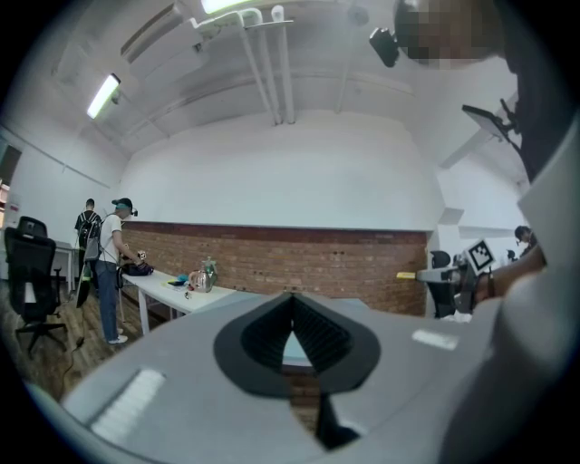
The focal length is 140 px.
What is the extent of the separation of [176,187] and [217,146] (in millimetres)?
762

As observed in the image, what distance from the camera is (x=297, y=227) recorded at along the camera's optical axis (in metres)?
1.223

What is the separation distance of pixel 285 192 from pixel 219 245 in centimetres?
89.3

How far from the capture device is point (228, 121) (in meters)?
1.625

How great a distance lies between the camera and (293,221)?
3.996ft

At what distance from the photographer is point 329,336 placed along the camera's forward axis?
0.062 metres

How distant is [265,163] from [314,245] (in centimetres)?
99.5

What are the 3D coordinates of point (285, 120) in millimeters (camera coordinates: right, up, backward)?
(-58, 1364, -1496)

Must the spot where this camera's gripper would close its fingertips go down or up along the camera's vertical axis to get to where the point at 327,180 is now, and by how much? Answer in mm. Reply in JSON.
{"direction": "up", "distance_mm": 510}

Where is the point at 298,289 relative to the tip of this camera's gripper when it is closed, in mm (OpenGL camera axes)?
(68, -522, -1109)

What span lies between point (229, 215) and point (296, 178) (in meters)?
0.750

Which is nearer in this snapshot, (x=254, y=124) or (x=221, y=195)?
(x=221, y=195)

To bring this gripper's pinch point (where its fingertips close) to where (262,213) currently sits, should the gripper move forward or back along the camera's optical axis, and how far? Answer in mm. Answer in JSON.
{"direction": "forward", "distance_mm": 1154}

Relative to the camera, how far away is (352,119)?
1.437 metres

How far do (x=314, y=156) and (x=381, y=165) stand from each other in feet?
2.466

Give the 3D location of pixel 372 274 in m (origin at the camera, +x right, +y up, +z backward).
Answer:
(0.787, -0.447, -1.181)

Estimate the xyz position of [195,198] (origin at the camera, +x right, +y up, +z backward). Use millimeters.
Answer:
(-1095, 335, -1387)

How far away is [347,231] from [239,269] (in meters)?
1.136

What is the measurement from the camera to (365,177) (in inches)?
48.96

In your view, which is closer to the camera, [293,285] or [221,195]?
[293,285]

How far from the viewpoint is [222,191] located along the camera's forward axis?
1362 millimetres

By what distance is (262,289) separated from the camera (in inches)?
49.11

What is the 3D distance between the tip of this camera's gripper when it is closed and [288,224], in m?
1.111

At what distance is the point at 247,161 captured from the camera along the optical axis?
4.632 feet

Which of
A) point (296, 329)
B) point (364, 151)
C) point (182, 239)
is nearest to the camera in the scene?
point (296, 329)

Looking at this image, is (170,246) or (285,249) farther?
(170,246)

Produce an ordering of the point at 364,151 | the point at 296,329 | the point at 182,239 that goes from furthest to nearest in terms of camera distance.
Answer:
the point at 182,239
the point at 364,151
the point at 296,329
